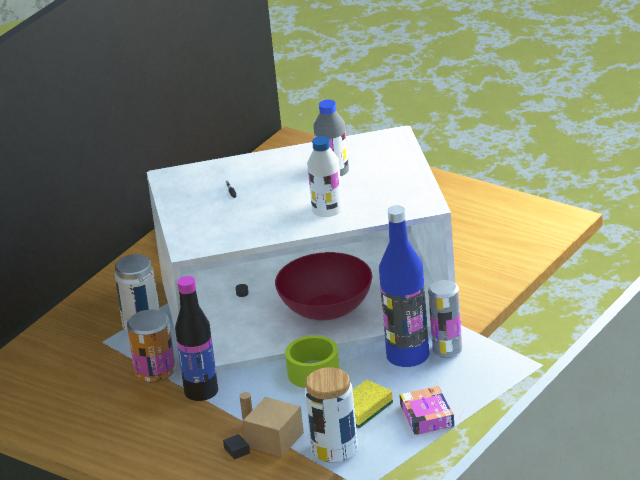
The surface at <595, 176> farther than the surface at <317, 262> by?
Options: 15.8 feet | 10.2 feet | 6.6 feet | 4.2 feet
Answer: 6.6 feet
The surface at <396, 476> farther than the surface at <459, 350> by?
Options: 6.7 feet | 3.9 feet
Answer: 3.9 feet
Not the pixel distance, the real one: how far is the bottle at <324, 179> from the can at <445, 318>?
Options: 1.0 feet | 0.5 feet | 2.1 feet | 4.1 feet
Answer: 1.0 feet
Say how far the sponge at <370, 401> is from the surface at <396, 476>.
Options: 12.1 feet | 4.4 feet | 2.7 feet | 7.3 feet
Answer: 4.4 feet
